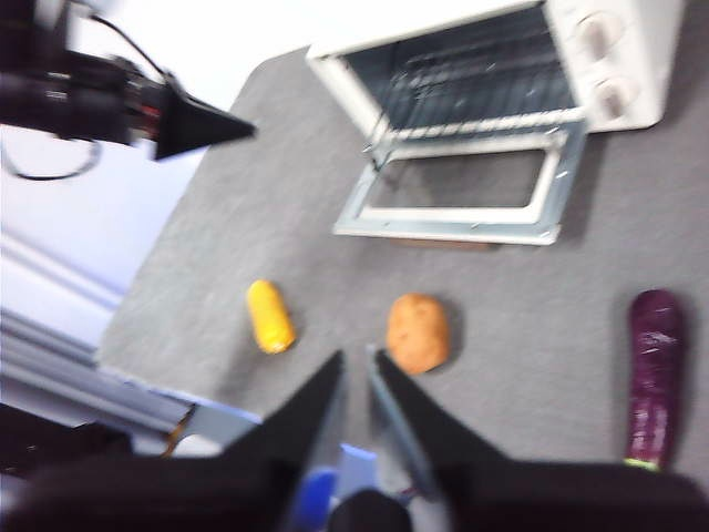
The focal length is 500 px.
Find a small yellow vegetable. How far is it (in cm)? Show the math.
Location: (269, 316)
Endpoints: (251, 322), (287, 310)
Size in pixels = sqrt((287 - 251)^2 + (322 - 310)^2) = 38 px
Real size ≈ 5.0 cm
Depth = focal length * real size / size in pixels = 500 * 5.0 / 38 = 65.8 cm
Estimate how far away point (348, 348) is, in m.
0.609
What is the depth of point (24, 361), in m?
1.427
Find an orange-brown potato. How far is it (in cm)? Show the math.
Location: (418, 333)
Endpoints: (418, 293), (418, 375)
Size in pixels = 375 - 293 = 82 px
Real size ≈ 8.7 cm
Depth = focal length * real size / size in pixels = 500 * 8.7 / 82 = 53.0 cm
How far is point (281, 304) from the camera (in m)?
0.699
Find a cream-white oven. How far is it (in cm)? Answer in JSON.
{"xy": [504, 67], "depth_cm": 63.7}
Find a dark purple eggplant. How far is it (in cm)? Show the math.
Location: (653, 370)
Endpoints: (631, 378), (685, 380)
Size in pixels = sqrt((685 - 631)^2 + (380 - 378)^2) = 54 px
Real size ≈ 4.0 cm
Depth = focal length * real size / size in pixels = 500 * 4.0 / 54 = 37.0 cm
